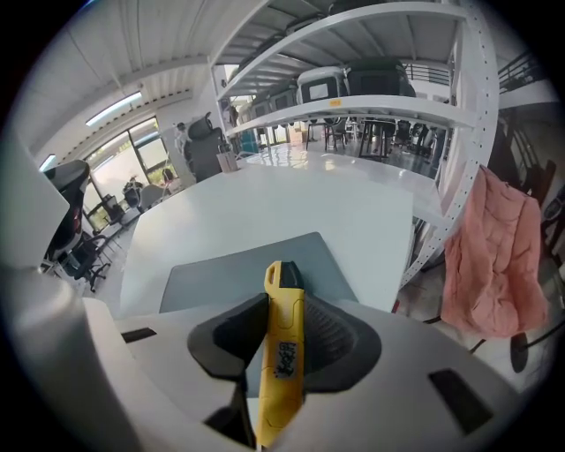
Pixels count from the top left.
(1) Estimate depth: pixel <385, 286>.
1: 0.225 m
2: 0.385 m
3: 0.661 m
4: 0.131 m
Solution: 4
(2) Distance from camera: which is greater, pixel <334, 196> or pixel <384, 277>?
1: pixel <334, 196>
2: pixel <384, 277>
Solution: 1
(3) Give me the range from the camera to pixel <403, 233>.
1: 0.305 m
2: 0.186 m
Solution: 2
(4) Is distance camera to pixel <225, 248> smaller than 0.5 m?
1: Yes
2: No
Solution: 1
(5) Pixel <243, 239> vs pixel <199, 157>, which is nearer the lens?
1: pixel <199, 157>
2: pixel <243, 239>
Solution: 2
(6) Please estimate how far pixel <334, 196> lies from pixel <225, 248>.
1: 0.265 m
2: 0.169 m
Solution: 1
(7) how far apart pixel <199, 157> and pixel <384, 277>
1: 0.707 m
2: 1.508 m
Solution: 2
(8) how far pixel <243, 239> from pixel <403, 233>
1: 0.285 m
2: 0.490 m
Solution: 1
